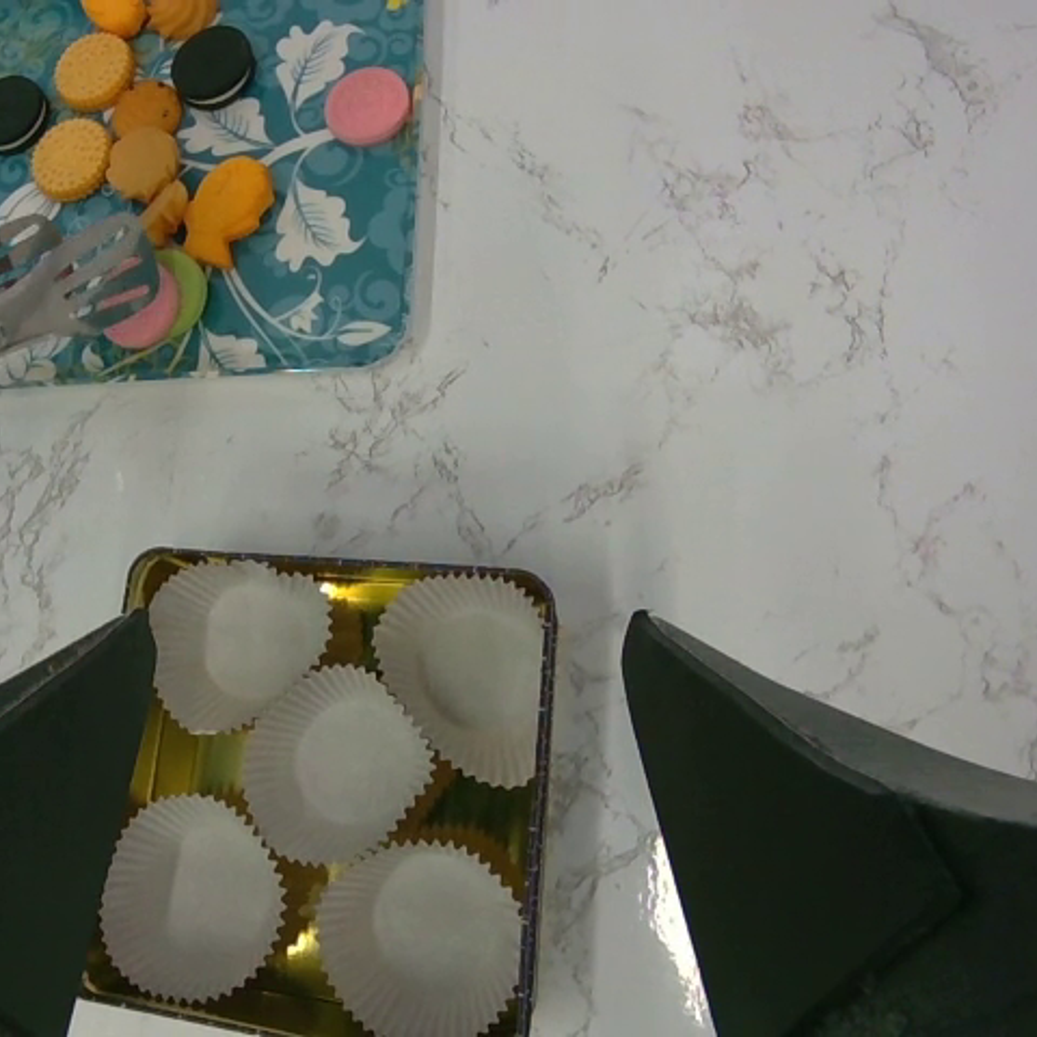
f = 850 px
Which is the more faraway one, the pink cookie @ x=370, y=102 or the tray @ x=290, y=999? The pink cookie
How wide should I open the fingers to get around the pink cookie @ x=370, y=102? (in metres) Approximately 0.043 metres
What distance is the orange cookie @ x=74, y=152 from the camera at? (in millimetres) Approximately 454 millimetres
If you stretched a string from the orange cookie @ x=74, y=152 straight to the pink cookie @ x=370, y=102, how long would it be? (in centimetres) Approximately 16.4 centimetres
